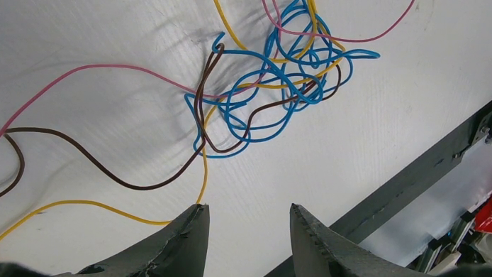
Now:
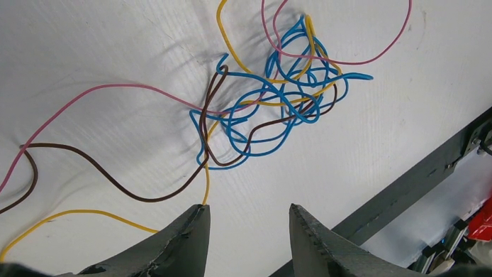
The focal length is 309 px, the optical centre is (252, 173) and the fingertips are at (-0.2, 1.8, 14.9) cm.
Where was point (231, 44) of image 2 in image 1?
[227, 21]
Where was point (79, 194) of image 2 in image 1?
[70, 184]
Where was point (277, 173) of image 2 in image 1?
[279, 162]
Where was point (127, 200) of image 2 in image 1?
[121, 190]
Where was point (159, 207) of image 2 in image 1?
[156, 198]
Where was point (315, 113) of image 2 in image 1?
[318, 97]
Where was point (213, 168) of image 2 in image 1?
[212, 157]
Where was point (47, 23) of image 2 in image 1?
out of view
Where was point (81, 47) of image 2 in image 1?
[63, 23]
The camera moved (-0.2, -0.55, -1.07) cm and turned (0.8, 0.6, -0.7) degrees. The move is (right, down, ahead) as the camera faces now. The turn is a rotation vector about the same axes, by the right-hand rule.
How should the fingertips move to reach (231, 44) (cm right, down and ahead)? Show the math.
Match in image 1: (227, 21)
Lens distortion: small
With the camera's turn undone = (227, 21) rotated by (-0.8, -0.6, 0.7) degrees = (226, 26)
Shift in y = 26 - 44 = -18 px
Pixels from centre = 26 - 173 = -147 px
Depth = (focal length · move down - pixels from centre · move ahead) / shift = (309 · (-0.55) - (-147) · (-1.07)) / (-18) = (-169.95 - 157.29) / (-18) = -327.24 / (-18) = 18.2 cm
Right of the camera = (x - centre x) · depth / focal length = (231 - 252) · 18.2 / 309 = -1.2 cm
Down from the camera = (y - centre y) · depth / focal length = (44 - 173) · 18.2 / 309 = -7.6 cm
Offset = (right, down, depth) - fingertips = (-1.2, -7.6, 18.2) - (-0.2, 1.8, 14.9) = (-1.0, -9.4, 3.3) cm
Would the fingertips close on that exact spot? no
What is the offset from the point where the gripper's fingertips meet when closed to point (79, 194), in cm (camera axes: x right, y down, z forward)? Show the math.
Match in image 1: (70, 184)
Lens distortion: small
With the camera's turn undone = (70, 184) rotated by (-0.8, -0.6, 0.7) degrees = (65, 186)
Shift in x = 65 - 79 = -14 px
Pixels from centre = 65 - 252 = -187 px
Depth = (focal length · move right - pixels from centre · move ahead) / shift = (309 · (-0.2) - (-187) · (-1.07)) / (-14) = (-61.8 - 200.09) / (-14) = -261.89 / (-14) = 18.7 cm
Right of the camera = (x - centre x) · depth / focal length = (79 - 252) · 18.7 / 309 = -10.5 cm
Down from the camera = (y - centre y) · depth / focal length = (194 - 173) · 18.7 / 309 = 1.3 cm
Offset = (right, down, depth) - fingertips = (-10.5, 1.3, 18.7) - (-0.2, 1.8, 14.9) = (-10.3, -0.5, 3.8) cm
Would the fingertips close on that exact spot? no
